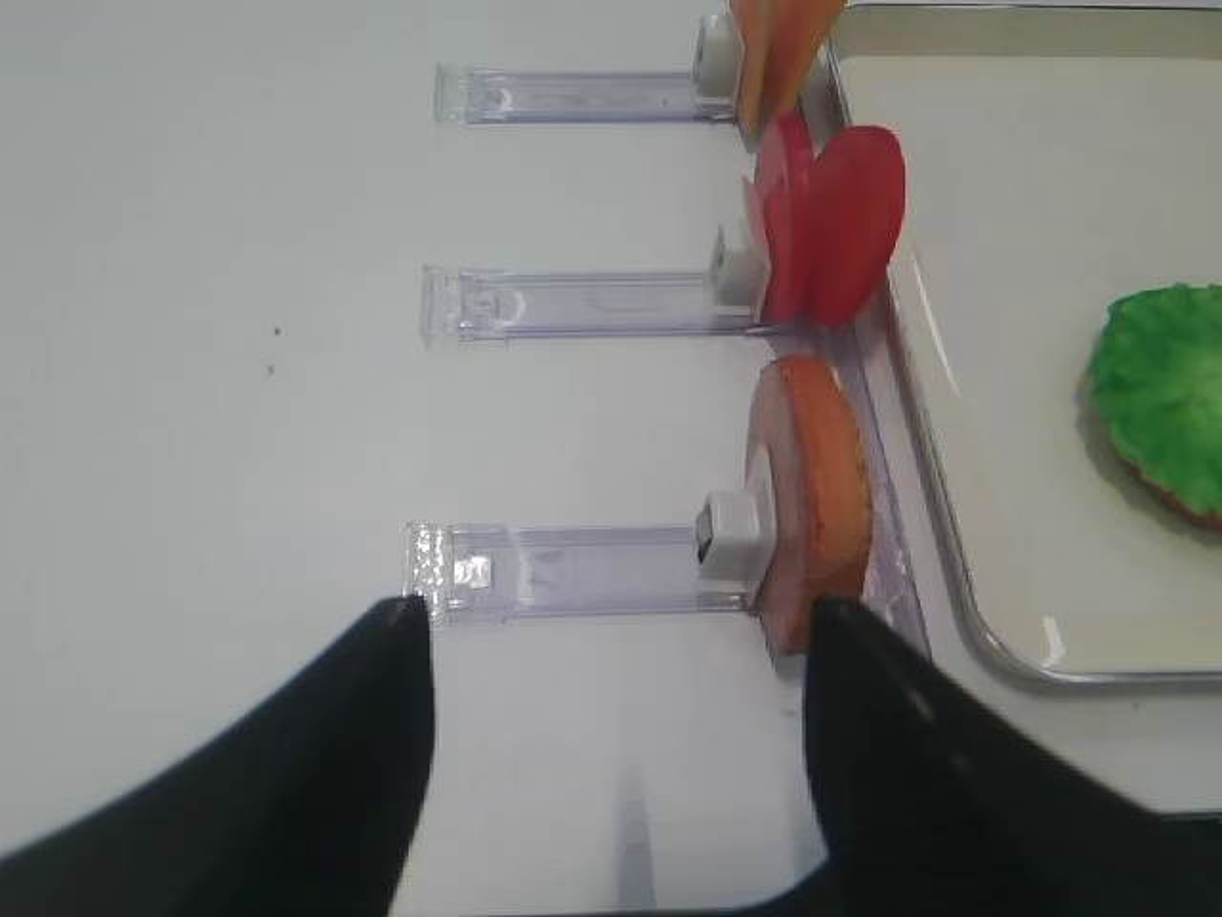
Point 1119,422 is 2.2 centimetres above the table.
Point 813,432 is 9.5 centimetres above the table.
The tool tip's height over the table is 20.6 centimetres.
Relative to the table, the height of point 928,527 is 0.0 centimetres.
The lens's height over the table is 32.3 centimetres.
